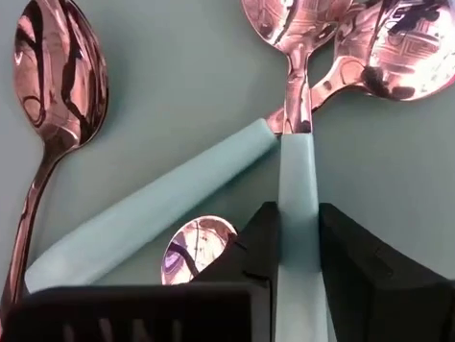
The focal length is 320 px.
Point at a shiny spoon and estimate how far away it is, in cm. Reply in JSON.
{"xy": [59, 60], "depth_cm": 9.7}
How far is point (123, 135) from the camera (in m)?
0.100
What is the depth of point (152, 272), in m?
0.099
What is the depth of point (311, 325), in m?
0.089
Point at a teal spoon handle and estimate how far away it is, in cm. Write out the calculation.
Pixel: (106, 240)
Edges: (137, 191), (164, 229)
Span in the image = sqrt((164 - 137)^2 + (229 - 191)^2) = 47 px
True span: about 1.3 cm
Distance from the camera = focal length * true span / span in the image = 320 * 1.3 / 47 = 8.9 cm
